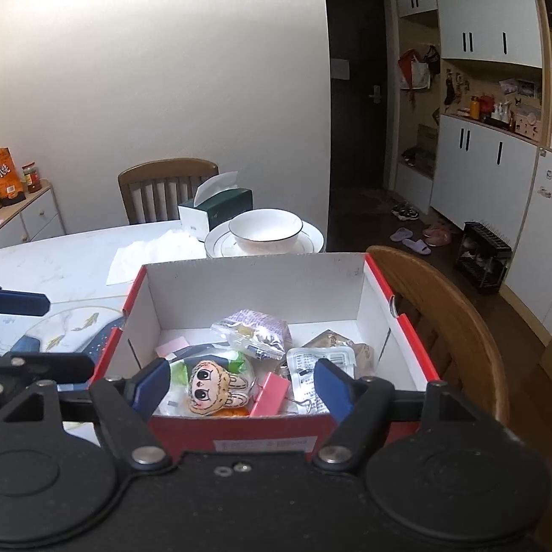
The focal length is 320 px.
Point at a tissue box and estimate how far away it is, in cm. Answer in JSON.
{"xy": [216, 209], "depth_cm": 60.6}
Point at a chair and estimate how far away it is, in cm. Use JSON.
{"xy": [458, 322], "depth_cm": 38.6}
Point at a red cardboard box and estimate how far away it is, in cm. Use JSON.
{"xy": [335, 271], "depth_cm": 37.7}
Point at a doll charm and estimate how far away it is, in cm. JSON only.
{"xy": [214, 389], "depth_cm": 28.0}
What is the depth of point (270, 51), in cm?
100.1
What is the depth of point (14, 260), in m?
0.664
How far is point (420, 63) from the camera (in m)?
1.930
